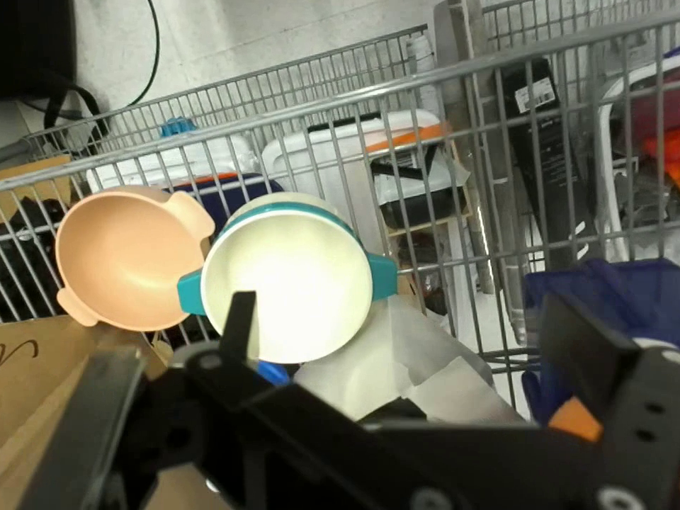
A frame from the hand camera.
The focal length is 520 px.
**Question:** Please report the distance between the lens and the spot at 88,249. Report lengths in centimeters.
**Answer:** Roughly 41.7 centimeters

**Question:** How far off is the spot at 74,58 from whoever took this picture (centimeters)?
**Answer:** Roughly 106.7 centimeters

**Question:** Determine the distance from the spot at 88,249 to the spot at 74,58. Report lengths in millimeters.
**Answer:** Roughly 847 millimeters

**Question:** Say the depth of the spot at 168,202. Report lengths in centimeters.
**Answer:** Roughly 36.8 centimeters

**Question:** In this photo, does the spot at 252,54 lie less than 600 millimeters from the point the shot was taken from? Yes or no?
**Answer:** No

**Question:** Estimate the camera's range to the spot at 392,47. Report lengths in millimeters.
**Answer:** Roughly 957 millimeters

